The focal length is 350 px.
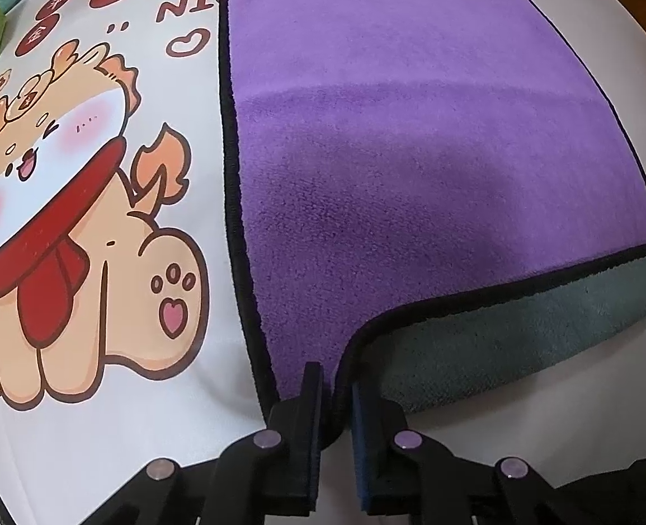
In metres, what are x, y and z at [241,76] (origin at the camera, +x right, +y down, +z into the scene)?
(-0.045, -0.103, 0.167)

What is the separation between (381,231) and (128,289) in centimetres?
11.6

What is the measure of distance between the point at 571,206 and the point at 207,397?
8.32 inches

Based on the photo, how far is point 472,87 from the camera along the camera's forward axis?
17.4cm

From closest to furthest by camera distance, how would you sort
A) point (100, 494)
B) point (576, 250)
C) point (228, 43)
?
1. point (100, 494)
2. point (576, 250)
3. point (228, 43)

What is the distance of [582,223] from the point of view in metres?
0.154

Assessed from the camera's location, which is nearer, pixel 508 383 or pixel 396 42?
pixel 508 383

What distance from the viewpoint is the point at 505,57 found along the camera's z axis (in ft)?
0.612

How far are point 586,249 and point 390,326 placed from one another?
127mm

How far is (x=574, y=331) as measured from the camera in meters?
0.133

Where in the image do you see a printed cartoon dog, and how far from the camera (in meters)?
[69,254], 0.142 meters

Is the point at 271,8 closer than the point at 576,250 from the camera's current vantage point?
No

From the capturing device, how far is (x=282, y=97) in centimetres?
16.3

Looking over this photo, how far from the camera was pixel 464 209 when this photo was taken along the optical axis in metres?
0.151

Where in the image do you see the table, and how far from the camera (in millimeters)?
(108, 467), 117 millimeters

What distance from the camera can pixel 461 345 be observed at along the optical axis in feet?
0.424

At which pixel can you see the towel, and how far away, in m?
(421,131), 0.161 m

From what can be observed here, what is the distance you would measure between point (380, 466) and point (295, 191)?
4.51 inches

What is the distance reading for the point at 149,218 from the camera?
14.8cm

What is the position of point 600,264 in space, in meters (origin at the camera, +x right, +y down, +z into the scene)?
(0.150, -0.002, 0.142)
